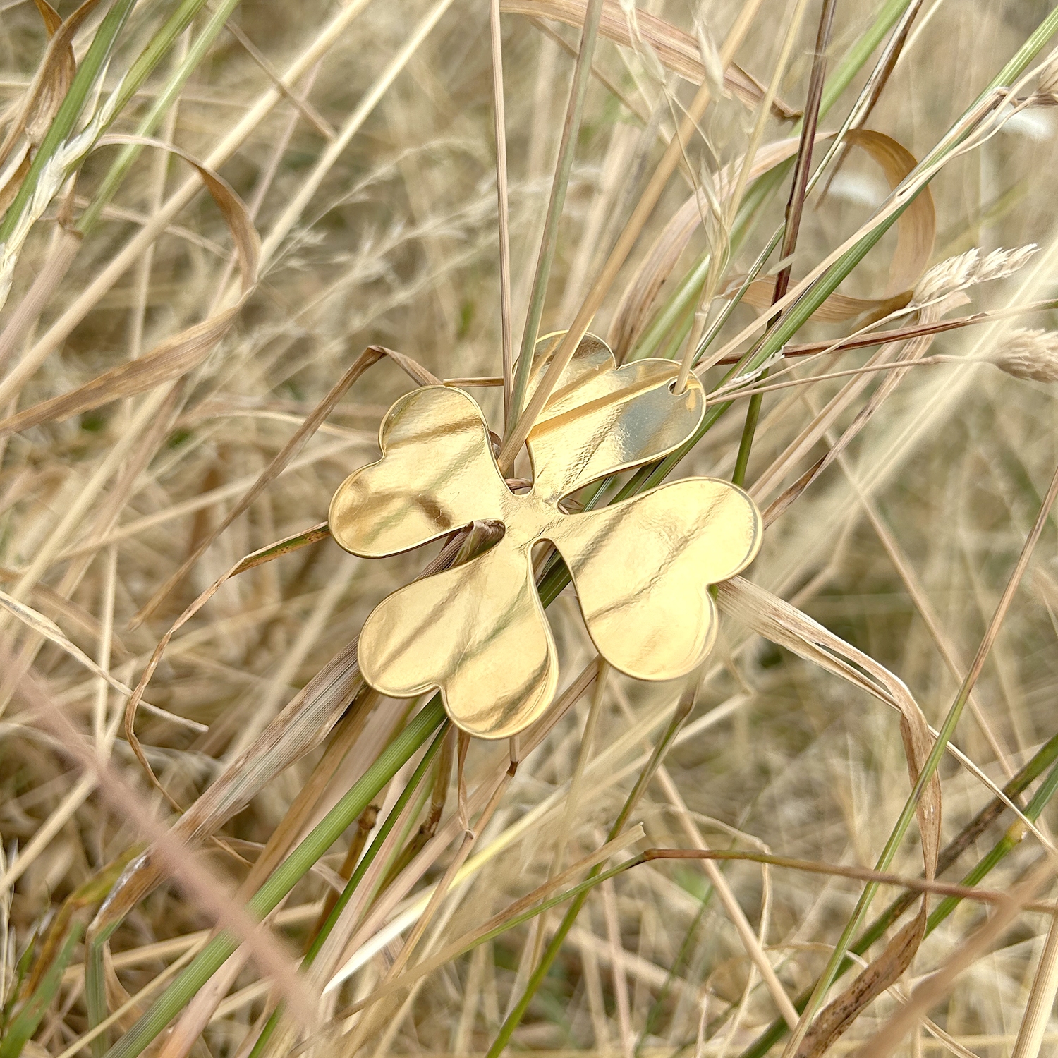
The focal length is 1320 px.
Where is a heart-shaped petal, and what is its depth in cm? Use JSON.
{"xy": [659, 570], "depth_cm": 19.8}
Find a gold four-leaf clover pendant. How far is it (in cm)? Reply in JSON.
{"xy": [597, 548], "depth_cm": 20.1}
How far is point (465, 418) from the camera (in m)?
0.212
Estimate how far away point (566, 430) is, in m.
0.210
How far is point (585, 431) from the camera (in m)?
0.210
